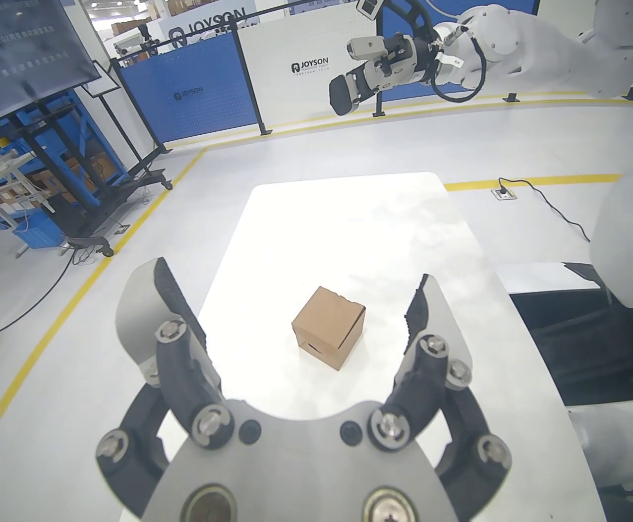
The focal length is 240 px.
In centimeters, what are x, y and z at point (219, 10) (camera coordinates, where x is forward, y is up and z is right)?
(252.7, 291.0, -110.9)

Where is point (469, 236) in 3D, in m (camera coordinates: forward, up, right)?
(0.553, 0.057, 0.351)

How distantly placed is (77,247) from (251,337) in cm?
249.6

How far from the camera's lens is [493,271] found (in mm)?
479

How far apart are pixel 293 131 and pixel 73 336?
297.3cm

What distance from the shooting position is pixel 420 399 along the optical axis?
0.218 feet

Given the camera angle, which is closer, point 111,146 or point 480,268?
point 480,268

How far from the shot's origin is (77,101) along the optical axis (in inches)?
81.87

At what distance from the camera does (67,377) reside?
1069 millimetres

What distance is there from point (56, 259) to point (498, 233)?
11.192 feet

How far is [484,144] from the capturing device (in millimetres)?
2094

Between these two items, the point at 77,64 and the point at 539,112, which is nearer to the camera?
the point at 77,64

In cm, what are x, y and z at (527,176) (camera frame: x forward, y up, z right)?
(169.8, 60.8, 151.5)

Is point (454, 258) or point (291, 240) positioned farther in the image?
point (291, 240)

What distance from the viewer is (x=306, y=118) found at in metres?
3.025

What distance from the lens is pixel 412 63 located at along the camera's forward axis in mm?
321

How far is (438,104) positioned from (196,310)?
11.248 ft

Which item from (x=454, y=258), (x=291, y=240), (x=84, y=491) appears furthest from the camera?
(x=84, y=491)

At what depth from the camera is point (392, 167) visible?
204.1 centimetres

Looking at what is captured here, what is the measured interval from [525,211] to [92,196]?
11.425 ft

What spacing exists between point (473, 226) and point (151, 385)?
1718 millimetres

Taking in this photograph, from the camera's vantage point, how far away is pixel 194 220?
1.909m

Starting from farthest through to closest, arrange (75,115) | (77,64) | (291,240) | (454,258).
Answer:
(75,115) > (77,64) > (291,240) > (454,258)
